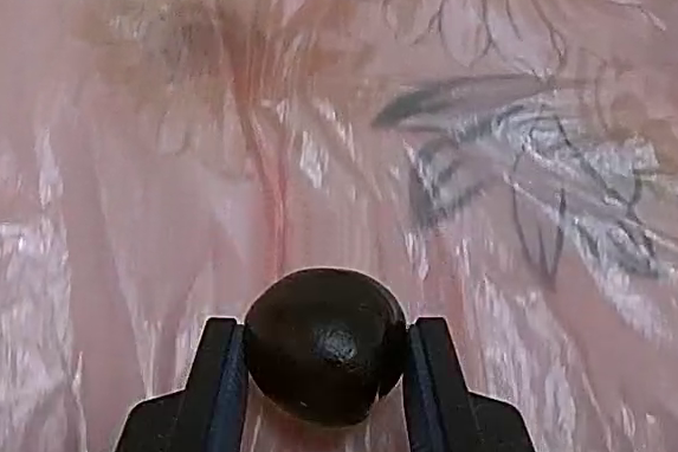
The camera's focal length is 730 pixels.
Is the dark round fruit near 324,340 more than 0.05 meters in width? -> no
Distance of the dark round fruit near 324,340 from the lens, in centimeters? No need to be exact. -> Somewhere near 11 centimeters.
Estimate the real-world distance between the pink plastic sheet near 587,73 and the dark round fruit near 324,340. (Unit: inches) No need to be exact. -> Best guess: 5 inches.
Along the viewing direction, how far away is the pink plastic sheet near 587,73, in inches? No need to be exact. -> 8 inches or so.
